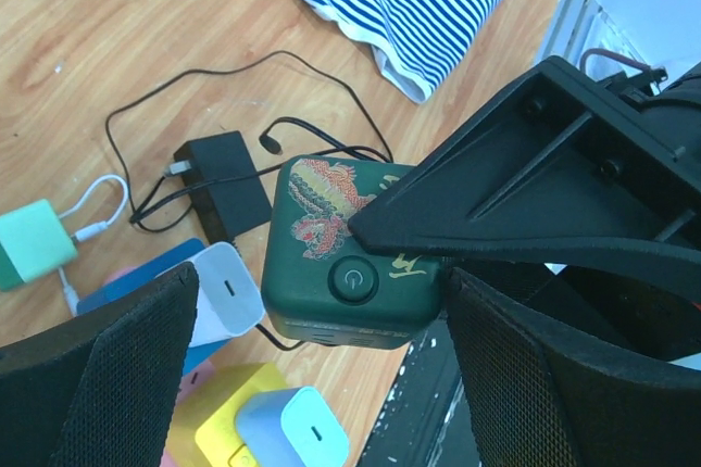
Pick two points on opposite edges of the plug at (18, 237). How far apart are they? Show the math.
Physical span ≈ 4.0 cm
Endpoints: (7, 213), (38, 276)
Apparent span = √((38 - 7)² + (276 - 213)²) = 70 px
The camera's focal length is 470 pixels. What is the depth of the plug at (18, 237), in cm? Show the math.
Depth = focal length · physical span / apparent span = 470 · 4.0 / 70 = 26.9 cm
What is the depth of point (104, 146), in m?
0.325
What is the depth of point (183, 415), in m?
0.262
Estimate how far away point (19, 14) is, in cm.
31.4
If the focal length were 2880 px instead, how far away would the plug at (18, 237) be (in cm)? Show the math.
Depth = focal length · physical span / apparent span = 2880 · 4.0 / 70 = 164.6 cm
